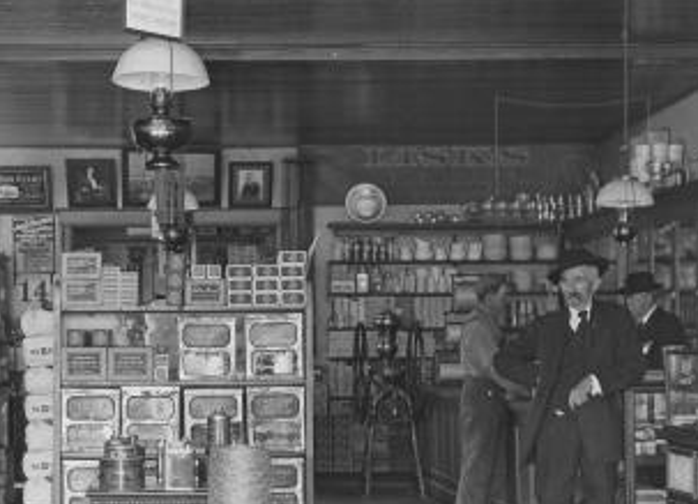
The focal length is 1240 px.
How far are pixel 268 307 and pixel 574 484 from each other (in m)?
2.00

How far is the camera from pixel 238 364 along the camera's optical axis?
647 centimetres

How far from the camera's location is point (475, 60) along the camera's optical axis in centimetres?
970

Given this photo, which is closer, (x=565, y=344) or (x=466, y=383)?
(x=565, y=344)

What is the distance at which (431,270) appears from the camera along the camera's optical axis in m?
13.5

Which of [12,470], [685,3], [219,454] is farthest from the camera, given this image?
[12,470]

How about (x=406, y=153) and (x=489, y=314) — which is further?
(x=406, y=153)

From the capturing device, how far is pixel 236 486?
471cm

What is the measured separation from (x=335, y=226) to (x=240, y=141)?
1366mm

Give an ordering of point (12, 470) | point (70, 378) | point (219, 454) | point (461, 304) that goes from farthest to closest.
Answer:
point (461, 304) → point (12, 470) → point (70, 378) → point (219, 454)

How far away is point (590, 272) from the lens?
6.97 metres

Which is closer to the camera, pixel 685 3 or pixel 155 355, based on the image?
pixel 155 355

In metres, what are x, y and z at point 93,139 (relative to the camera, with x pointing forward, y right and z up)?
(13.12, -2.72, 1.20)

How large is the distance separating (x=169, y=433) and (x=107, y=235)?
7.82 m

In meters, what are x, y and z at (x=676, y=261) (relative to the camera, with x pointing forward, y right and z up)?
(11.25, 2.89, -0.09)

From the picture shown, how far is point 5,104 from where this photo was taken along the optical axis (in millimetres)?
11198

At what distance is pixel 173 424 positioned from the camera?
6.37 meters

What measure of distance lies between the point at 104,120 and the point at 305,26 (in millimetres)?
3997

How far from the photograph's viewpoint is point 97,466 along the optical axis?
20.4 ft

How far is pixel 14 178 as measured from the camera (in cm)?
1338

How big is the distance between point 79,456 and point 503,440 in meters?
3.68

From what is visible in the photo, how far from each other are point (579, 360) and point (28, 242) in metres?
8.09

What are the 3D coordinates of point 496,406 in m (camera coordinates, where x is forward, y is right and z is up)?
(8.89, 1.05, -1.11)
